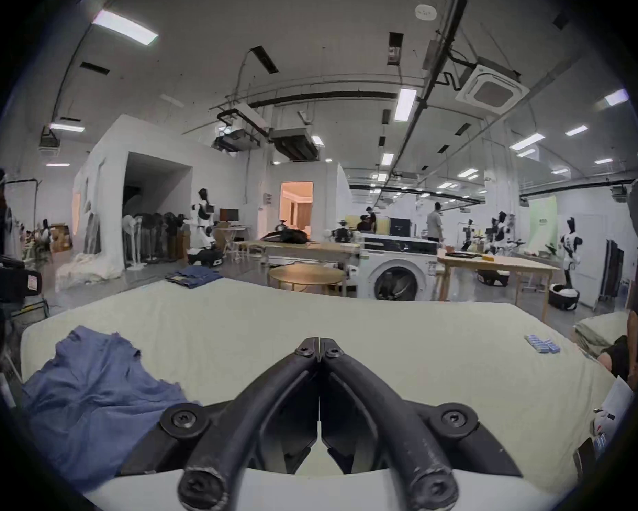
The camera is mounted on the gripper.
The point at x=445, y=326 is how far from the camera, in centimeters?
Somewhere near 60.5 cm.

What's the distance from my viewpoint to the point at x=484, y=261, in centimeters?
The depth is 120.7 cm.

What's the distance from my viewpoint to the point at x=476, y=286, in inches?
I'd say 132.1 in.

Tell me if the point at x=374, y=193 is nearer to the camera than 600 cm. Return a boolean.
false

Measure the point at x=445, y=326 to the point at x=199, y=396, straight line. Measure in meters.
approx 0.783 m

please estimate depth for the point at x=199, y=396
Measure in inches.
Maybe 10.3 in.

